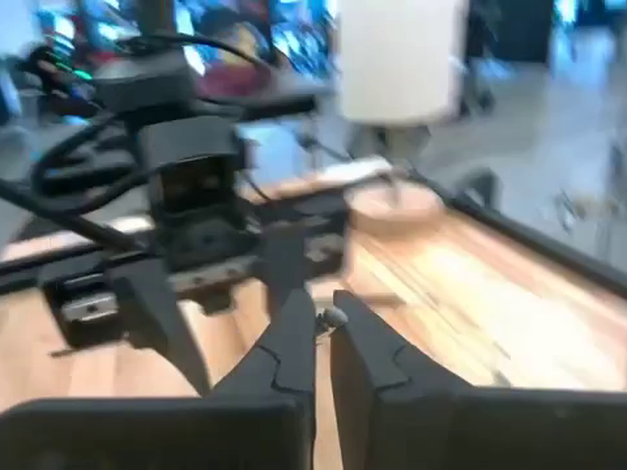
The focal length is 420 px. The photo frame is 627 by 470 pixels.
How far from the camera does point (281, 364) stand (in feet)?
0.217

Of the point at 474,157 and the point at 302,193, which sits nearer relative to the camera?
the point at 302,193

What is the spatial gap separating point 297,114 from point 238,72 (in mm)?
199

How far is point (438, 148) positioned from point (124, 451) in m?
3.940

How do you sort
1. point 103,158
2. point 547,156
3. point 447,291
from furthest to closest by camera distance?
1. point 547,156
2. point 103,158
3. point 447,291

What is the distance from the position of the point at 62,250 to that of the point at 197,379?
0.568m

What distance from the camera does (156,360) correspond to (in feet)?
1.440

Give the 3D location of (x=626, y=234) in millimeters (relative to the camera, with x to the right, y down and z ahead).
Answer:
(1568, -3, 2258)

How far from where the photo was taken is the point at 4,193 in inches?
21.11

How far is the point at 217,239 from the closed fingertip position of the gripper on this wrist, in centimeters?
14.6

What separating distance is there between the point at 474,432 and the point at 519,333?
46.3 centimetres

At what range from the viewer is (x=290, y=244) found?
0.813ft

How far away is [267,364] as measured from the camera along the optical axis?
0.066 metres

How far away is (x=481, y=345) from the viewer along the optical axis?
0.438 m

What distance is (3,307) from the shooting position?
0.542 metres

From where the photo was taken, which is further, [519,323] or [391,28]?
[391,28]

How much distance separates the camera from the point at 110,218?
2.568 ft

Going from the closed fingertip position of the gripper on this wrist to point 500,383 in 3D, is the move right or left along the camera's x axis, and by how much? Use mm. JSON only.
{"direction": "right", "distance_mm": 166}

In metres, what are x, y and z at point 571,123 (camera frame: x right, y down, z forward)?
(2.313, -1.007, 4.010)

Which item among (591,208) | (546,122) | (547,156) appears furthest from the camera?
(546,122)

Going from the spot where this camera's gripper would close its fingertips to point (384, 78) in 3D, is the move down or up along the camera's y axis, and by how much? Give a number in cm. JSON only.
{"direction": "up", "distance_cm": 22.0}

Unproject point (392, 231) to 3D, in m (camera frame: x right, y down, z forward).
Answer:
(0.114, -0.005, 0.633)

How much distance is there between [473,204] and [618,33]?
479.1 cm

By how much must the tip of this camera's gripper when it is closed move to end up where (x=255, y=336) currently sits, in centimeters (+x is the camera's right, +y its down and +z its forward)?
(-6.6, 9.3, 35.6)

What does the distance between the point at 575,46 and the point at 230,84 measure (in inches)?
182.39

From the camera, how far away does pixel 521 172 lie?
310.3 cm

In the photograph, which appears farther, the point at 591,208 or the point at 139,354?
the point at 591,208
